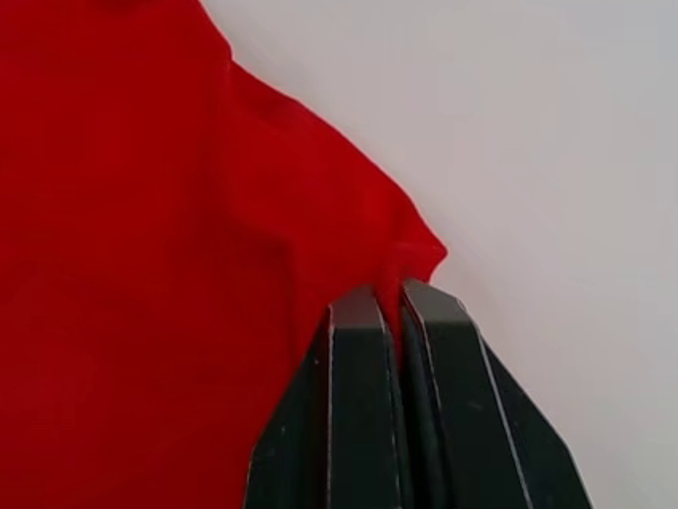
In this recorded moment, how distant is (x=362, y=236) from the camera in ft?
0.394

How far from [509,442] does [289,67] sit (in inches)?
5.31

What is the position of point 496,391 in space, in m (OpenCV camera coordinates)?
(0.017, 0.014, 0.066)

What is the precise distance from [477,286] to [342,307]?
4.9cm

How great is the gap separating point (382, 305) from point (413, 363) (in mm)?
20

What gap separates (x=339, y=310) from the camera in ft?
0.264

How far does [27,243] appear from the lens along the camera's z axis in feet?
0.443

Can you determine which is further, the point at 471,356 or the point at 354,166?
the point at 354,166

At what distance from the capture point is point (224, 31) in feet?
0.609

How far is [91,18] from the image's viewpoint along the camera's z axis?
0.178 m

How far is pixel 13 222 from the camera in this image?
138 millimetres

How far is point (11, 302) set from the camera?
0.417 ft

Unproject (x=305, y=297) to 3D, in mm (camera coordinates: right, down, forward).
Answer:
(-6, 8, 112)

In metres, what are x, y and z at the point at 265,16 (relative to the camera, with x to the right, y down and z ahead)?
(-0.022, -0.073, 0.189)

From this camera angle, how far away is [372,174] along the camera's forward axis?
0.133 meters

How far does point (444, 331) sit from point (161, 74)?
12.3cm

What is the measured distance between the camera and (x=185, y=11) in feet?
0.573

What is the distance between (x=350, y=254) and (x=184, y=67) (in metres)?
0.080

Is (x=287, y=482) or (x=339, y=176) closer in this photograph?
(x=287, y=482)

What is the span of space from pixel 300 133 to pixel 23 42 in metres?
0.092
